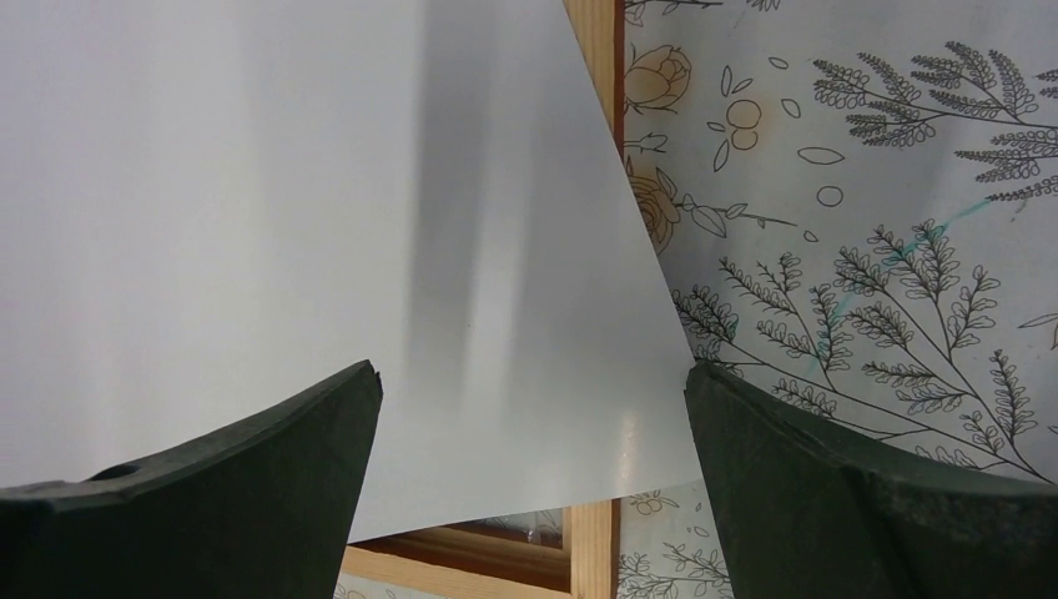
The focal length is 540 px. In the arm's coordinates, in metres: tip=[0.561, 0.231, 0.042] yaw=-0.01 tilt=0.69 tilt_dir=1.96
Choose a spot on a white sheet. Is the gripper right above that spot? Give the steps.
White sheet: pixel (313, 186)
Going straight down, the gripper lands at: (564, 336)
Error right in the image ~ -0.093 m
Error up in the image ~ 0.049 m
Image right, in the arm's axes = (cos(yaw), sin(yaw)) = (cos(-0.01), sin(-0.01)) = (1.000, -0.010)
Image up, in the arm's axes = (-sin(yaw), cos(yaw)) = (0.010, 1.000)
Move = error right * image right + error up * image up = -0.093 * (1.000, -0.010) + 0.049 * (0.010, 1.000) = (-0.093, 0.050) m
Goal = tip + move = (0.561, 0.231) + (-0.093, 0.050) = (0.468, 0.281) m
Length of the move = sqrt((-0.093)**2 + 0.050**2) = 0.106 m
Lined up (within 0.02 m)? 0.106 >= 0.02, so no
